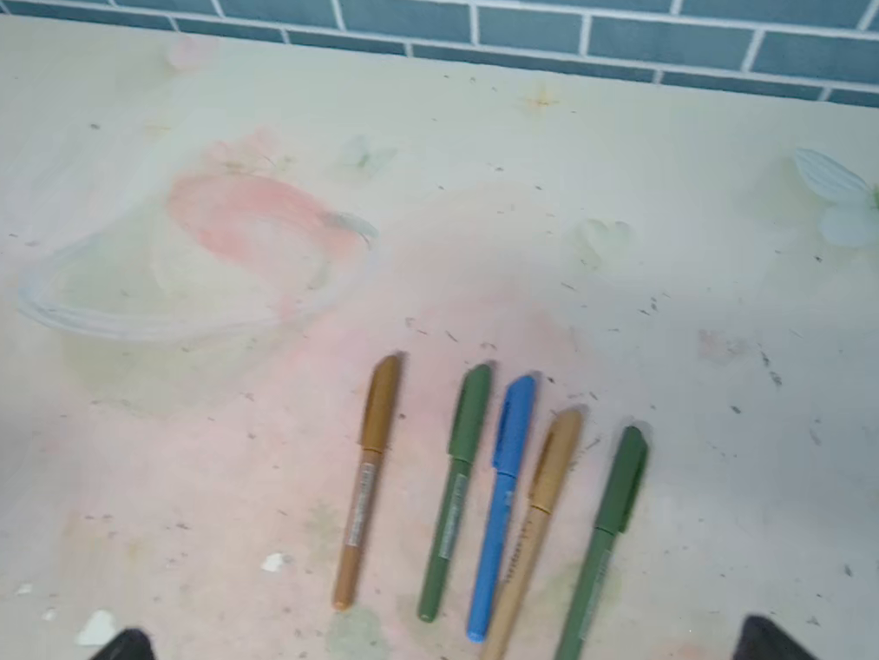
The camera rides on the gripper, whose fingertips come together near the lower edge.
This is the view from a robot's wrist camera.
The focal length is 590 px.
- How far must the end effector move forward until its tips are level with the golden-brown pen cap at (568, 422)? (Unit: centimeters) Return JSON.
- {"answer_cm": 22.2}
- How far sideways must you move the gripper to be aligned with the golden-brown pen cap at (568, 422)? (Unit: centimeters) Return JSON. Count right as positive.
- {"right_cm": 8.1}
